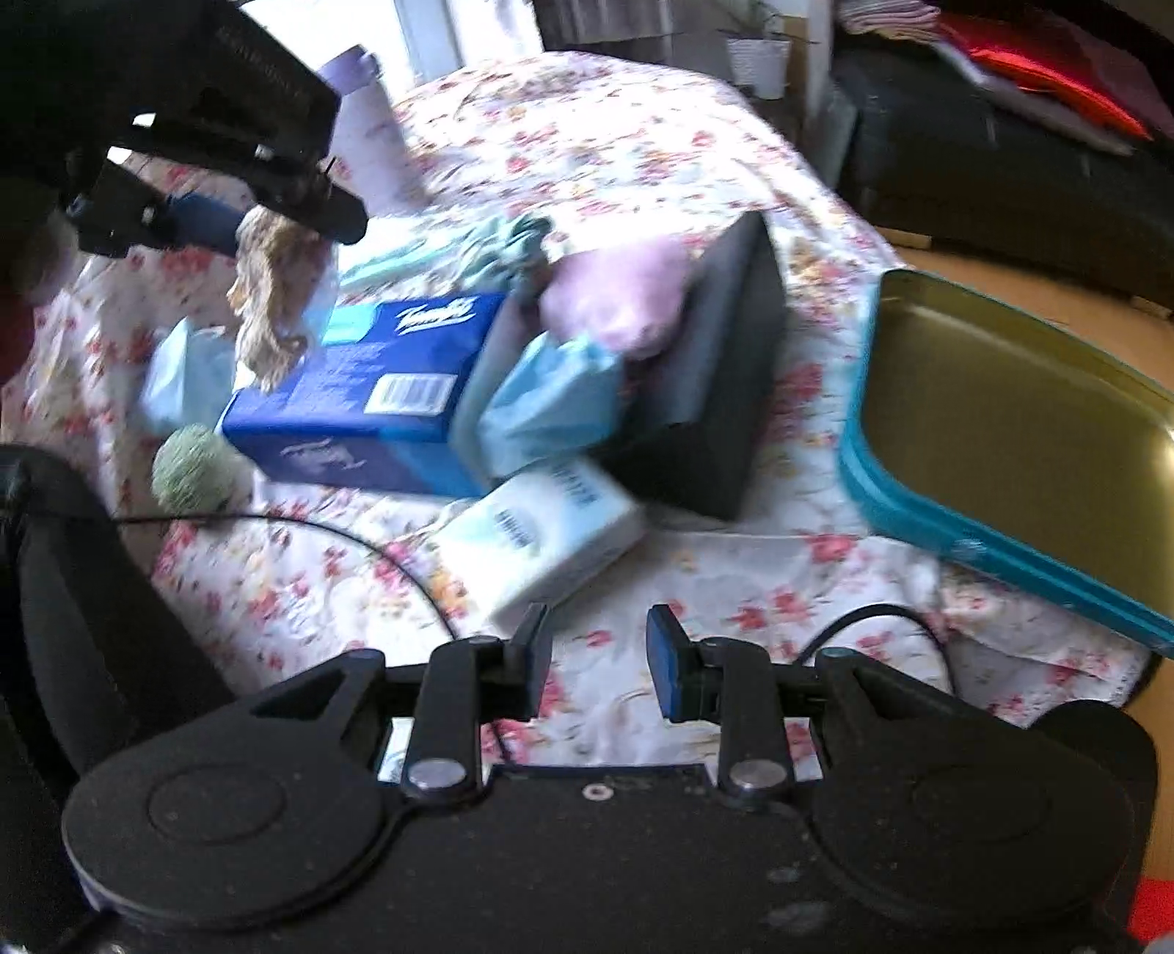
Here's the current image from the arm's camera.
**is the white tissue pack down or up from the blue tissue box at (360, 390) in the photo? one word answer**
Down

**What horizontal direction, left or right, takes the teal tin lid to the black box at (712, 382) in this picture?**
Left

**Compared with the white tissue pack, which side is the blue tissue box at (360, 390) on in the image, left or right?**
Left

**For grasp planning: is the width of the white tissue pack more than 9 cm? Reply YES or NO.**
NO

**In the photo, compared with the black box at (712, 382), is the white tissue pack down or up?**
Down

